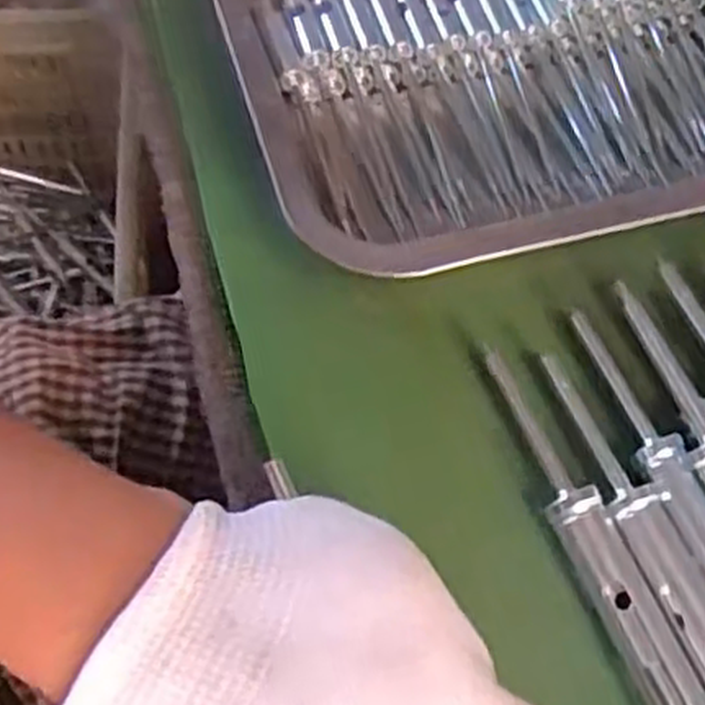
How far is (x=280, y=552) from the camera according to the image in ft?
0.80

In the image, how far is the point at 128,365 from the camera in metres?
0.49

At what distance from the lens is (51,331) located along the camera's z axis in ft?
1.62

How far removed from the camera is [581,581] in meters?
0.30

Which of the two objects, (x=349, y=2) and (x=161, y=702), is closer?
(x=161, y=702)

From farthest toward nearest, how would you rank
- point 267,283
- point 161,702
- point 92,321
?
point 92,321, point 267,283, point 161,702

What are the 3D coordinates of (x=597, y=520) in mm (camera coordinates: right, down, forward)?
(81, 55, 308)

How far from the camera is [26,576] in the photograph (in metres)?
0.25

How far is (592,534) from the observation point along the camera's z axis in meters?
0.31

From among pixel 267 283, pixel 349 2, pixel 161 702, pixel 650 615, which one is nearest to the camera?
pixel 161 702

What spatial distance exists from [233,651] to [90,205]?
2.613ft

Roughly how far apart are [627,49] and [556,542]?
0.25 metres

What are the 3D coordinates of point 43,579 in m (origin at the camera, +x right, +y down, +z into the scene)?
(-0.075, 0.055, 0.245)

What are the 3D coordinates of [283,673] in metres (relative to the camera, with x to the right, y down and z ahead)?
(-0.015, 0.073, 0.226)

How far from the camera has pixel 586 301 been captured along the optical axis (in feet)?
1.20

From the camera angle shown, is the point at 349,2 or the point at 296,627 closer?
the point at 296,627

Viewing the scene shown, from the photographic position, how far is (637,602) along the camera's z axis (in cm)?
29.9

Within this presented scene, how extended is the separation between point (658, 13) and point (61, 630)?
0.36 metres

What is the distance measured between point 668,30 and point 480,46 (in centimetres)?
10.0

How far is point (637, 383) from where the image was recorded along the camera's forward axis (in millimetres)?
364

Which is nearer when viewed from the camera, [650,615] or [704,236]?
[650,615]

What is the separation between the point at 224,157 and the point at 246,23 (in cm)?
6.5

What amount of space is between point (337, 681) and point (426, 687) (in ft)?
0.07
